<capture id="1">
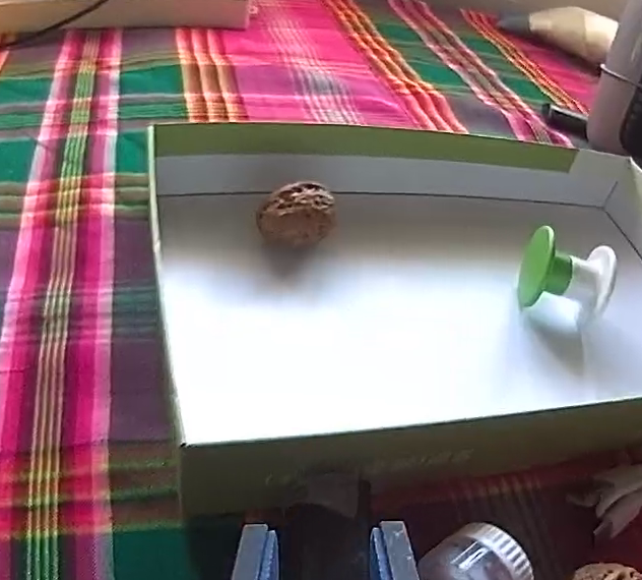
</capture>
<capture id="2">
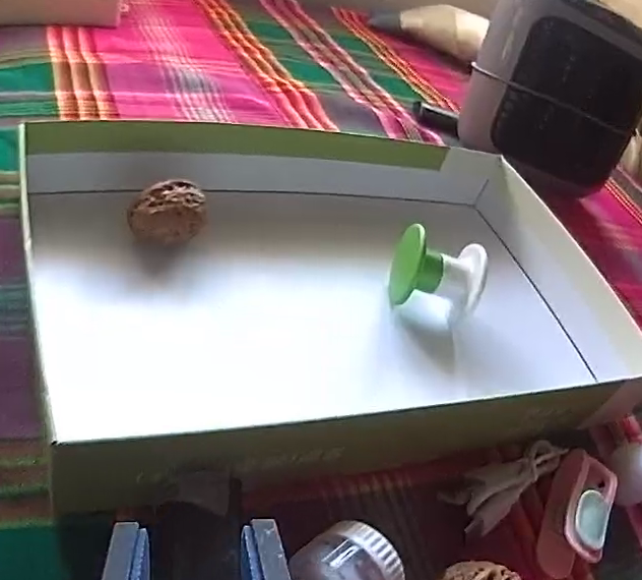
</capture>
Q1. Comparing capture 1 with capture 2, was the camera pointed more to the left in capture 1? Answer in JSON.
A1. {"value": "yes"}

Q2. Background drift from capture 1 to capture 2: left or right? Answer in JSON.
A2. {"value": "left"}

